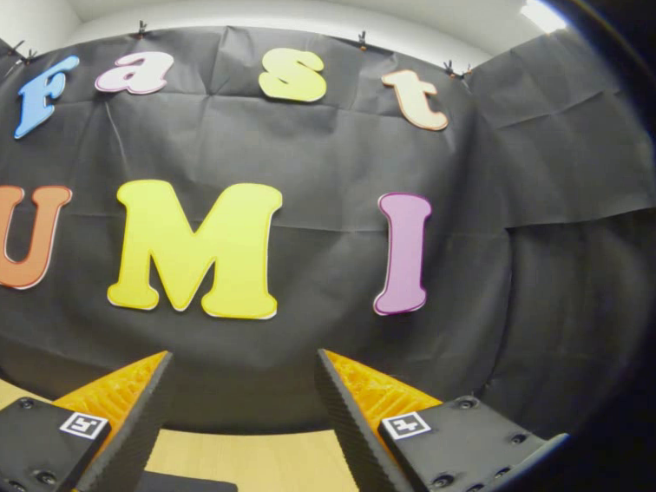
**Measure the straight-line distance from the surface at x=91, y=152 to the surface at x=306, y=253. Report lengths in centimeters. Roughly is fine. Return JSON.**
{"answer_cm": 71}

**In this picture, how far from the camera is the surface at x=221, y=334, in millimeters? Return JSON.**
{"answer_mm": 545}

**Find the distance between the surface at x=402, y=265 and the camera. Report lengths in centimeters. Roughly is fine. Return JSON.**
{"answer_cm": 68}

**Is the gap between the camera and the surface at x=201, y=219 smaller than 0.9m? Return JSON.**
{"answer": true}

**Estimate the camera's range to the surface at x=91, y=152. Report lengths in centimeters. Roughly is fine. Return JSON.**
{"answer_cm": 54}

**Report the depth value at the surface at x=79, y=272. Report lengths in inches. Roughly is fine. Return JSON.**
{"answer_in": 18}

